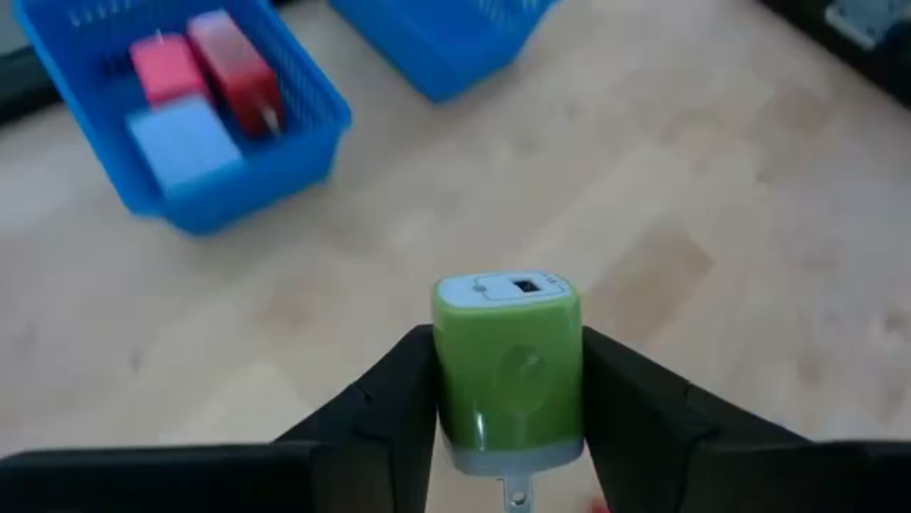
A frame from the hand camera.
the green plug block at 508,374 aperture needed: 27 millimeters
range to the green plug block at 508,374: 85 millimeters
